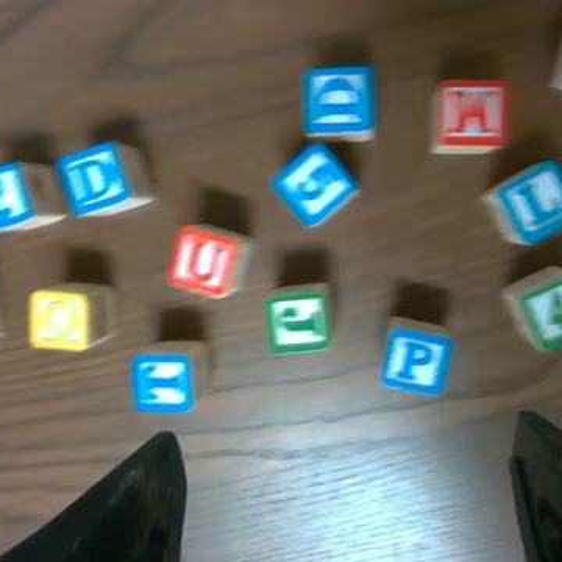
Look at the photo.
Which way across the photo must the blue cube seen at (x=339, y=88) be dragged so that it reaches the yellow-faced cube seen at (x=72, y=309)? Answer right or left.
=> left
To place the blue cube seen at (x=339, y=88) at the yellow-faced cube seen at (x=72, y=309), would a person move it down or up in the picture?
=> down
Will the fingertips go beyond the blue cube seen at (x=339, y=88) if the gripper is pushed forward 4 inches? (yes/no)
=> no
